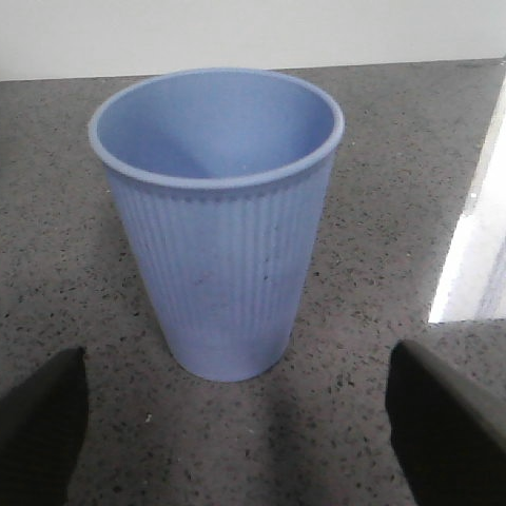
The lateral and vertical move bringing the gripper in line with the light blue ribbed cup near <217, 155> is 1 cm to the left and 3 cm up.
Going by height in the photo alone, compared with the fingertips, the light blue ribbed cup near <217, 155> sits higher.
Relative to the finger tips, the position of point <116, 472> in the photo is lower.
